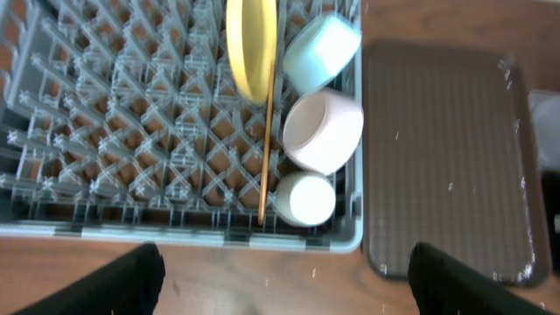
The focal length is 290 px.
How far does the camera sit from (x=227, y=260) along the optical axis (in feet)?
1.360

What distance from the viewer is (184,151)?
1.407ft

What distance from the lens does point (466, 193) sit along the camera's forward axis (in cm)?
46.2

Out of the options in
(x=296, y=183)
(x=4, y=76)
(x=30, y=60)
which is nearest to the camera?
(x=296, y=183)

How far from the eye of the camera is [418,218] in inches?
17.63

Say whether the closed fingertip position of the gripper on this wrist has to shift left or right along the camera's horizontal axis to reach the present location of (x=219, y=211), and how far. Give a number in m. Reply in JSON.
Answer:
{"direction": "left", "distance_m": 0.091}

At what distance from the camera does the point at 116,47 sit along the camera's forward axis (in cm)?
46.0

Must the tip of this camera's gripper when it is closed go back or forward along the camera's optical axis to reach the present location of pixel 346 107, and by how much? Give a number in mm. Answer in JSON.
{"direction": "forward", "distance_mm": 252}

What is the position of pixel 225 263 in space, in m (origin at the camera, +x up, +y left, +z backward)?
(-0.154, 0.083, -0.413)

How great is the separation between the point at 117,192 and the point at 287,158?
0.250 metres

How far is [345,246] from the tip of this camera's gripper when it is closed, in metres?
0.259

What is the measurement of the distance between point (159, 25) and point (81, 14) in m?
0.124

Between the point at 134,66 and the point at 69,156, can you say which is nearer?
the point at 69,156

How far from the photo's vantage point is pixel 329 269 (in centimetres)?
42.2

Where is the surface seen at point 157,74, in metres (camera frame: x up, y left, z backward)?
(0.133, 0.200, -0.451)

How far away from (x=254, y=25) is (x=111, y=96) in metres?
0.245

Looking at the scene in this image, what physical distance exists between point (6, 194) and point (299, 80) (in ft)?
1.365

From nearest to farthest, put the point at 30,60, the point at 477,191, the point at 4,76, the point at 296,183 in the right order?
the point at 296,183 → the point at 4,76 → the point at 30,60 → the point at 477,191

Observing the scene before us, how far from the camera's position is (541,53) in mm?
533

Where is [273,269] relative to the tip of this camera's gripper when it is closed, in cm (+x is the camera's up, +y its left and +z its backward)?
(-13.0, 1.2, -32.1)

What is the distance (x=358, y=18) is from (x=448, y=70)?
222 millimetres

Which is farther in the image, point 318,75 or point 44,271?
point 44,271

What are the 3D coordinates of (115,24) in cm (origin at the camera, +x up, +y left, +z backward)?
(21.6, 26.8, -45.3)

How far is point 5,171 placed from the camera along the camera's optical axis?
1.282 ft

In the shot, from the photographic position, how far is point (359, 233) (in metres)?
0.340

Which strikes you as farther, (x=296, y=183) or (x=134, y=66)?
(x=134, y=66)

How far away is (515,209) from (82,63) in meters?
0.732
